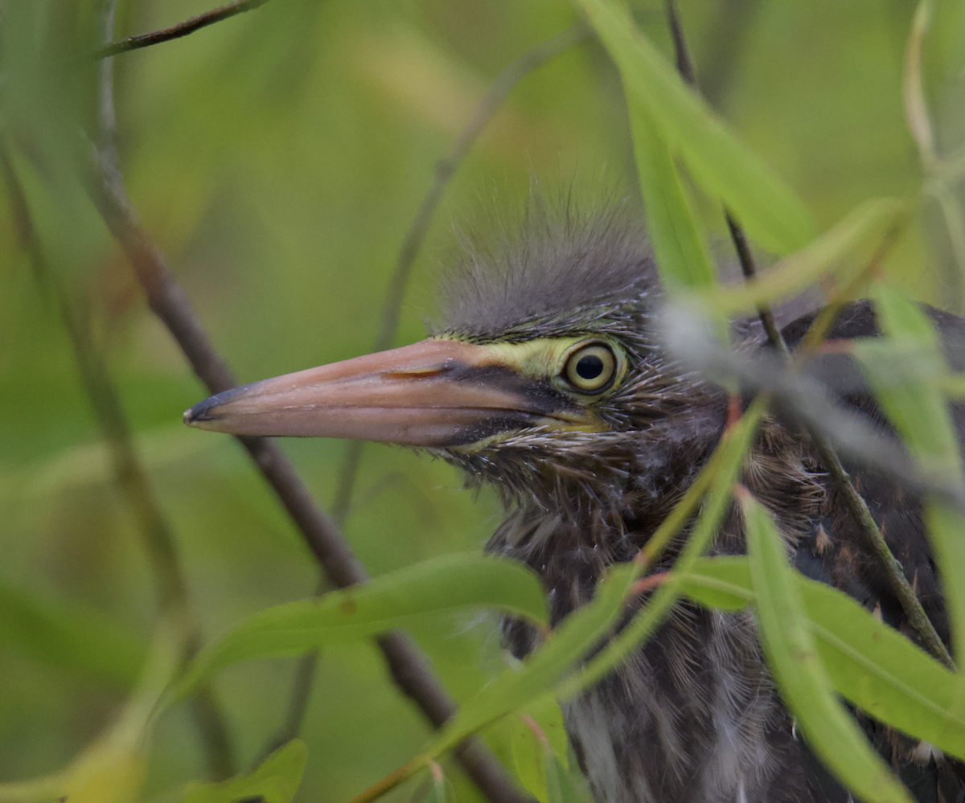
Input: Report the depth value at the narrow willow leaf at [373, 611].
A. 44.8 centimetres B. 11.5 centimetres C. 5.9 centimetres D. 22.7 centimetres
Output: D.
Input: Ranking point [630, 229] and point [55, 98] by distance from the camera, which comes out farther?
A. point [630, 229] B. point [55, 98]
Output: A.
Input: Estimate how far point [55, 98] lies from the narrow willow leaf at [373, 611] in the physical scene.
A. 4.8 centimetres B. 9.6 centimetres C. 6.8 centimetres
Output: B.
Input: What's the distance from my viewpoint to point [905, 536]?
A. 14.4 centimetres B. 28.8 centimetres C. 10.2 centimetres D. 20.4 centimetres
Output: B.
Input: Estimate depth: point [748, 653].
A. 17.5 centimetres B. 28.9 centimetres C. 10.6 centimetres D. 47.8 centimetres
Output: B.
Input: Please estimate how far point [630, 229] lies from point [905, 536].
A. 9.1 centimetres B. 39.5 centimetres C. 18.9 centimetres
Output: A.
